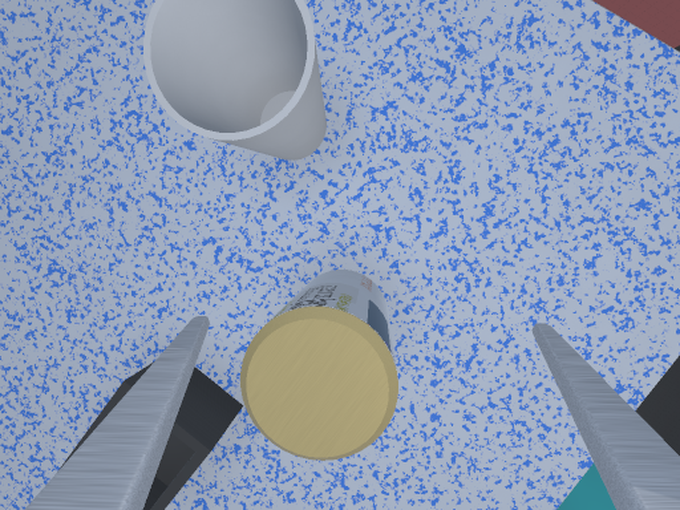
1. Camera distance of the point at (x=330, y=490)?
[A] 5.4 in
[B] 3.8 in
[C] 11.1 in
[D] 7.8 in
[C] 11.1 in
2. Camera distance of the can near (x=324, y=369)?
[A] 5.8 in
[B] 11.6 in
[A] 5.8 in
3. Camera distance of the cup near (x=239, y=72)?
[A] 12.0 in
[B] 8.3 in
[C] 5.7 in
[B] 8.3 in
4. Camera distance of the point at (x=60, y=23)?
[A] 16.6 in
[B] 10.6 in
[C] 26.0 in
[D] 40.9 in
[B] 10.6 in
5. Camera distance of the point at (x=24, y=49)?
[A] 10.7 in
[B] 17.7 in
[A] 10.7 in
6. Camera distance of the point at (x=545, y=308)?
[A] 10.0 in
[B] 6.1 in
[A] 10.0 in
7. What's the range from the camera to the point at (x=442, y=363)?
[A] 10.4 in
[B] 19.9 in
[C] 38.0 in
[A] 10.4 in
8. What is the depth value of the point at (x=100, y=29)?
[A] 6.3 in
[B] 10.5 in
[B] 10.5 in
